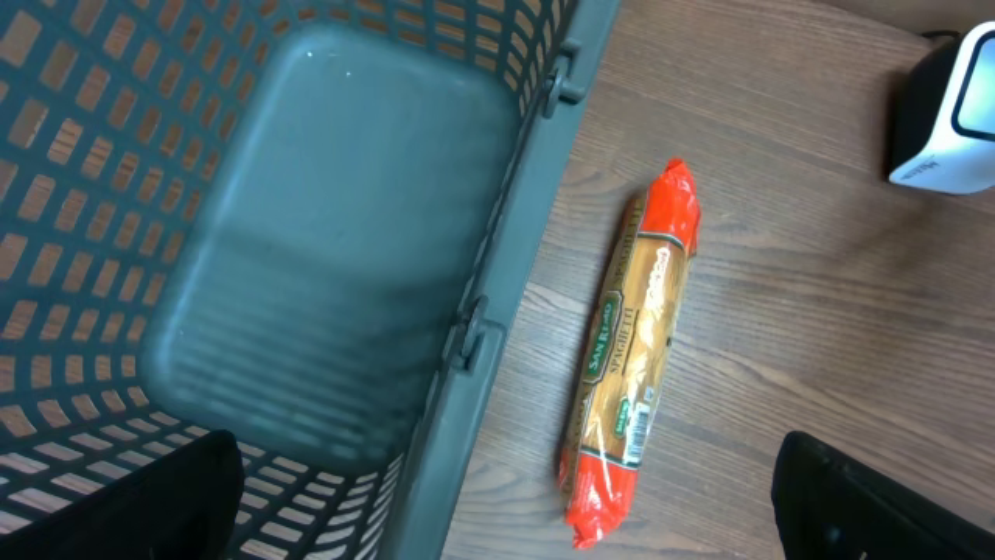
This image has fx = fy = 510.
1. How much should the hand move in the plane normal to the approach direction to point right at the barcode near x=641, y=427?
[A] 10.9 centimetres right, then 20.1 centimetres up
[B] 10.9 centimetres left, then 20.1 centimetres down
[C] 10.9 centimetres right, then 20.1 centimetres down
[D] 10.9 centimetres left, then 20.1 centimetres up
C
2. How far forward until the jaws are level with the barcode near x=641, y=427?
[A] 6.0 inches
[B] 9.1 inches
B
